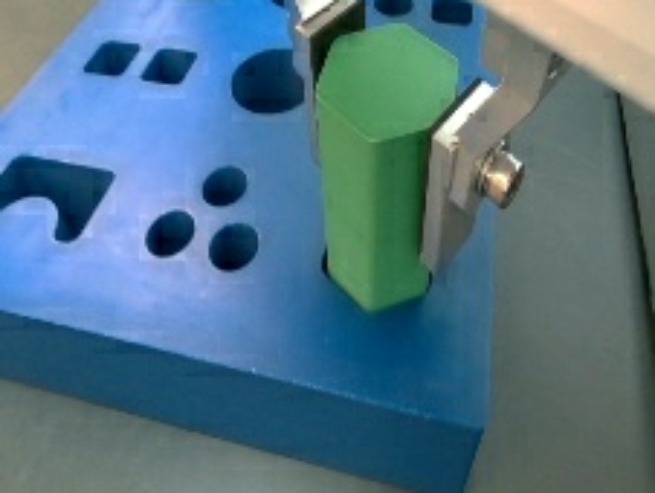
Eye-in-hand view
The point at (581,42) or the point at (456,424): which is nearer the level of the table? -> the point at (456,424)
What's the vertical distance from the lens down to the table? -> 0.177 metres
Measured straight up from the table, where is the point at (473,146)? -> 0.110 metres
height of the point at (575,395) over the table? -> 0.000 metres
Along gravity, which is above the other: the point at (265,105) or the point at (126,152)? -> the point at (126,152)
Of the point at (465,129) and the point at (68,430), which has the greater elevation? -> the point at (465,129)
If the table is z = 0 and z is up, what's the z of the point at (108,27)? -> 0.051 metres
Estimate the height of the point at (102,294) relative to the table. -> 0.050 metres
